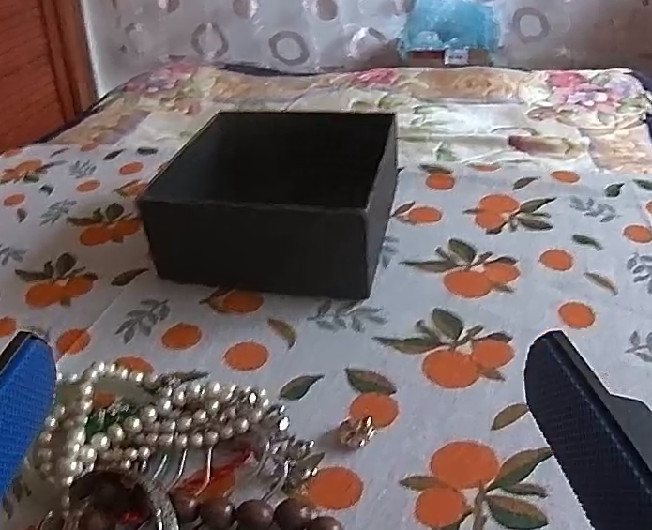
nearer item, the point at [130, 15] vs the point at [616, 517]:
The point at [616, 517].
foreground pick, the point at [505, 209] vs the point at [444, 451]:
The point at [444, 451].
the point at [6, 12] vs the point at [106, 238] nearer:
The point at [106, 238].
